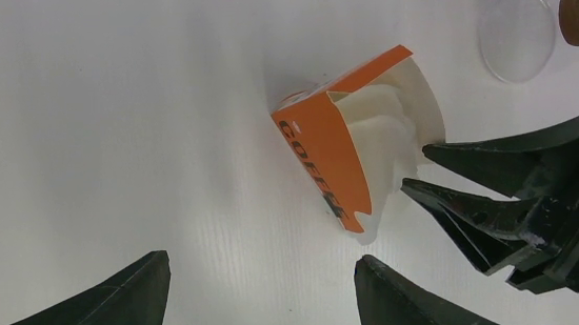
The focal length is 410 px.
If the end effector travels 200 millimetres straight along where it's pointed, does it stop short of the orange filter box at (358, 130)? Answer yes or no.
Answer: No
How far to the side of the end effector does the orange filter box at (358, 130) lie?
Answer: The off-center distance of the orange filter box at (358, 130) from the gripper centerline is 2.4 inches right.
